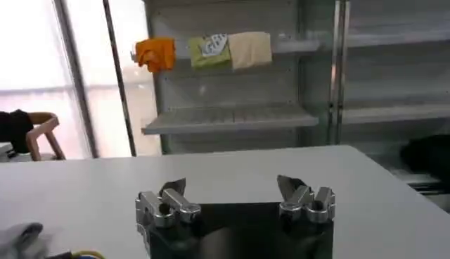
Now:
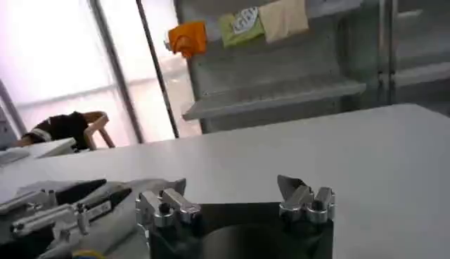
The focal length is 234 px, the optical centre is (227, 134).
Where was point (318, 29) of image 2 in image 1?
[281, 62]
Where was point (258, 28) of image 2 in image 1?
[225, 54]
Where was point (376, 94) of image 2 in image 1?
[326, 128]
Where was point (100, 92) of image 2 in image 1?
[53, 93]
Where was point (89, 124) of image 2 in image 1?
[35, 125]
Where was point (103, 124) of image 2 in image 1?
[52, 128]
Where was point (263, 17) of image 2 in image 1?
[231, 44]
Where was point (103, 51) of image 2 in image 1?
[62, 50]
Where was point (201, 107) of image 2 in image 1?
[163, 122]
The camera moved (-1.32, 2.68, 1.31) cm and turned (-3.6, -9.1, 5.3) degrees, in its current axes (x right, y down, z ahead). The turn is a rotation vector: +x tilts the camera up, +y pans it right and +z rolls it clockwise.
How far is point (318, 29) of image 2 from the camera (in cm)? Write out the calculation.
Match in image 1: (281, 62)
Lens distortion: small
Without the rotation = (281, 62) rotated by (3.6, 9.1, -5.3) degrees = (315, 35)
Parallax in y = 35 − 29 = 6 px, too small to triangulate
Estimated depth ≈ 132.0 cm
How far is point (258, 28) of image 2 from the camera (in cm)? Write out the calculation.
Match in image 1: (225, 54)
Lens distortion: small
Without the rotation = (225, 54) rotated by (3.6, 9.1, -5.3) degrees = (254, 35)
Parallax in y = 35 − 28 = 7 px, too small to triangulate
Estimated depth ≈ 102.8 cm
